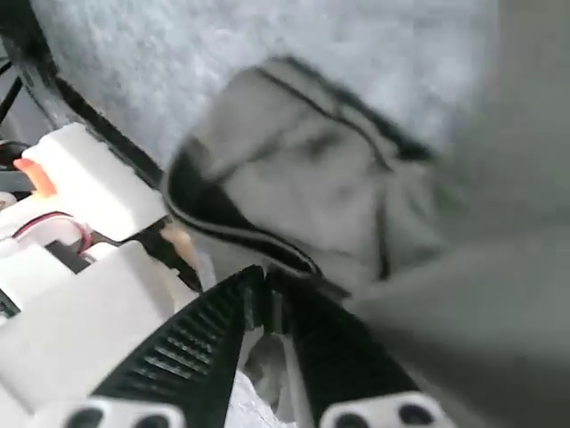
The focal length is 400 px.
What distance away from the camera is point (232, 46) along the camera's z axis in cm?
10.1

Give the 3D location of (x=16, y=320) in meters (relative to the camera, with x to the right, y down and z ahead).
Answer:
(-0.097, 0.040, 0.149)

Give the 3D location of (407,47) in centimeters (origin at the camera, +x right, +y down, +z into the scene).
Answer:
(2.4, -3.0, 7.5)

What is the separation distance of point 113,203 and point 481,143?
0.139 m

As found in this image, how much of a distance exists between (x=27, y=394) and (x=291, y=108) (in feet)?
0.432

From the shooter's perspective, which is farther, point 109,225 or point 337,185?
point 109,225

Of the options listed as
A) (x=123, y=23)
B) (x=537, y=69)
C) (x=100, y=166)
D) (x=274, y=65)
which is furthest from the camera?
(x=100, y=166)

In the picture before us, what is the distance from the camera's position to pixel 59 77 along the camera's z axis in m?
0.170

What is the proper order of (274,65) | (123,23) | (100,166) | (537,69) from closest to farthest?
(537,69), (274,65), (123,23), (100,166)

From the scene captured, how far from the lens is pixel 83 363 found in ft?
0.501

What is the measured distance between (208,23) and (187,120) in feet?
0.121

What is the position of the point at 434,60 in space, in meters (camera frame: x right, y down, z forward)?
(0.028, -0.027, 0.074)

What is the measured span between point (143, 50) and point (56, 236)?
0.109m

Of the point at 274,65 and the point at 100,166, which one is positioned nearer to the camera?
the point at 274,65

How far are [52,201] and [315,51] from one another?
16.7cm

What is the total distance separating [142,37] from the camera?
0.121 m

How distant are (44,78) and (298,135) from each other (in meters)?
0.137

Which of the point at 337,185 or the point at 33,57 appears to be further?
the point at 33,57

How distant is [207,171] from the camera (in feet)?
0.393

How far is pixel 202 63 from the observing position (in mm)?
111

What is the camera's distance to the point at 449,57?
0.072 metres

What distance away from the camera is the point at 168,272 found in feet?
0.640

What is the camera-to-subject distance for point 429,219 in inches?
3.60
